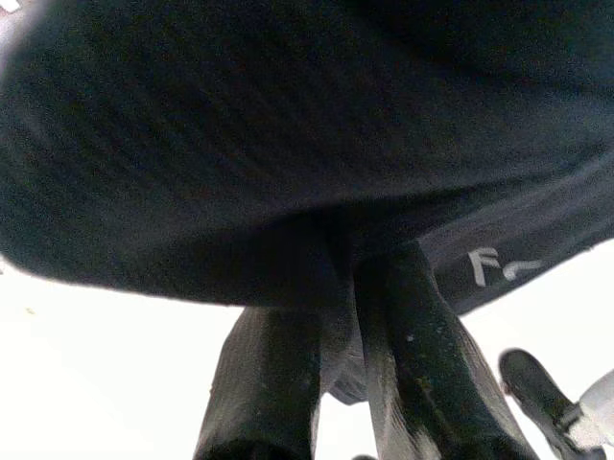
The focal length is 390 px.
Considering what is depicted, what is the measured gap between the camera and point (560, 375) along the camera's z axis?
0.645 m

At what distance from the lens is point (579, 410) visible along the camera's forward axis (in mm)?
516

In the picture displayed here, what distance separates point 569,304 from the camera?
67.6cm

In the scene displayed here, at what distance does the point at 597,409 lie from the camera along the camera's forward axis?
19.26 inches
